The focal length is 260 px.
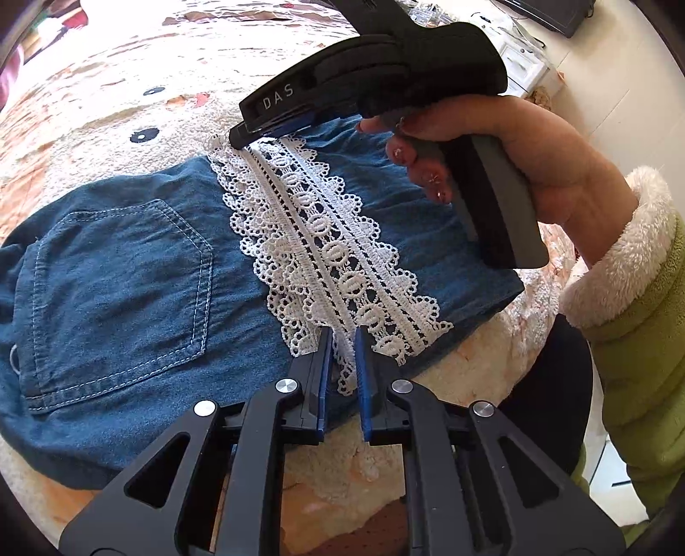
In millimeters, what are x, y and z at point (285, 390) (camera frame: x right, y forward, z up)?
(-17, 74, -36)

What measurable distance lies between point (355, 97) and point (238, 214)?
0.090 m

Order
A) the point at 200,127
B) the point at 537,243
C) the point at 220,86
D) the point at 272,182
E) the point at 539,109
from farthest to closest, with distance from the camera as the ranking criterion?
1. the point at 220,86
2. the point at 200,127
3. the point at 272,182
4. the point at 537,243
5. the point at 539,109

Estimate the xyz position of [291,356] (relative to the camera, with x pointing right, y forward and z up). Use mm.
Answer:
(-23, 116, -39)

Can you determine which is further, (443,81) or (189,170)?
(189,170)

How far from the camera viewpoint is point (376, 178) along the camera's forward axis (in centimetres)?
17.9

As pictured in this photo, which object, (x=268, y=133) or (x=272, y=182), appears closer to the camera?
(x=268, y=133)

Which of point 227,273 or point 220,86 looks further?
point 220,86

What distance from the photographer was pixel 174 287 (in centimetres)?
10.7

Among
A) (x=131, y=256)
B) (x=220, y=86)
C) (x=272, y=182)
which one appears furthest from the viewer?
(x=220, y=86)

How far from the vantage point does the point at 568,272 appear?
0.284m

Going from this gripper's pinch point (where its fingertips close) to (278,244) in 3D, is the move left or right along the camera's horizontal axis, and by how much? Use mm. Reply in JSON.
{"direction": "left", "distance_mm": 34}

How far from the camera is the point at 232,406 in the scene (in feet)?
0.230

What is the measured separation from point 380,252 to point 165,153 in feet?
0.612

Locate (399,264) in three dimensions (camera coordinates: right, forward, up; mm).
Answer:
(32, 144, 5)

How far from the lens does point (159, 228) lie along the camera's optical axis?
11.6cm

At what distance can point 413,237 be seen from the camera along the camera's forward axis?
6.11 inches

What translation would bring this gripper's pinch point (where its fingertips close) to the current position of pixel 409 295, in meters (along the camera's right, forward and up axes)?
(0.036, 0.005, 0.023)

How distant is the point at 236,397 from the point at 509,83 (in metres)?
1.477

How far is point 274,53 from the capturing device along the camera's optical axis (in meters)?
0.318

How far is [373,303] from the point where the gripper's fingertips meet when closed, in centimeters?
2.5

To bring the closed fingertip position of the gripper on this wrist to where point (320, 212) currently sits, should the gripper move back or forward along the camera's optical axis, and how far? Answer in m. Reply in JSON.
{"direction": "forward", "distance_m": 0.021}

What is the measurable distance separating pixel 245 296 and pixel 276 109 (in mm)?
89

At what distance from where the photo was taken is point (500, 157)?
0.107 metres

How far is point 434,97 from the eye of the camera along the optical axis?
0.329 ft

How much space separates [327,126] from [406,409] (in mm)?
218

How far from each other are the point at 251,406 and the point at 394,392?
43 millimetres
